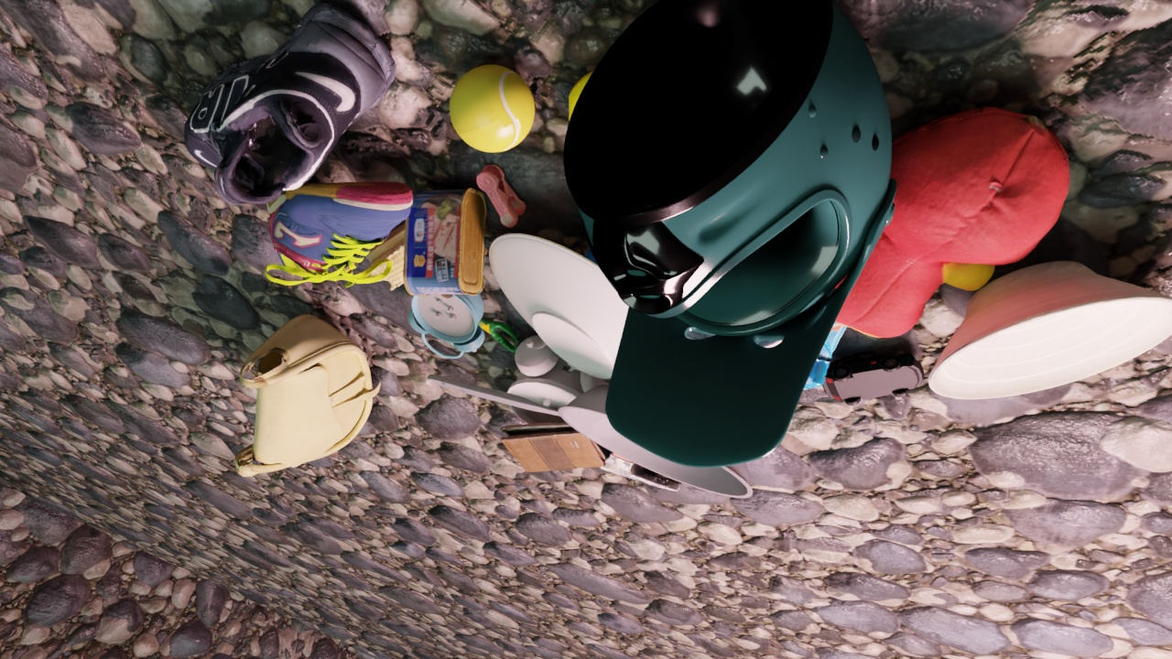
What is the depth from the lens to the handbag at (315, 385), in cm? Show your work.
Edge pixels: (303, 314), (303, 464)
Real span across the line of sight: about 18.4 cm
Span in pixels = 464 - 314 = 150 px
Focal length: about 840 px
Depth = focal length * real span / span in pixels = 840 * 18.4 / 150 = 103.0 cm
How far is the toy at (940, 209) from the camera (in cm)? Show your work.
Edge pixels: (973, 110), (899, 335)
Real span across the line of sight: about 17.0 cm
Span in pixels = sqrt((973 - 899)^2 + (335 - 110)^2) = 237 px
Depth = focal length * real span / span in pixels = 840 * 17.0 / 237 = 60.3 cm
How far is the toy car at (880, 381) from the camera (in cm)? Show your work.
Edge pixels: (824, 387), (920, 365)
Real span across the line of sight: about 9.2 cm
Span in pixels = sqrt((920 - 824)^2 + (387 - 365)^2) = 98 px
Depth = focal length * real span / span in pixels = 840 * 9.2 / 98 = 78.9 cm
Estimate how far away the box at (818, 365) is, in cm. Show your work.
Edge pixels: (585, 253), (845, 331)
Real span across the line of sight: about 24.6 cm
Span in pixels = sqrt((845 - 585)^2 + (331 - 253)^2) = 271 px
Depth = focal length * real span / span in pixels = 840 * 24.6 / 271 = 76.3 cm
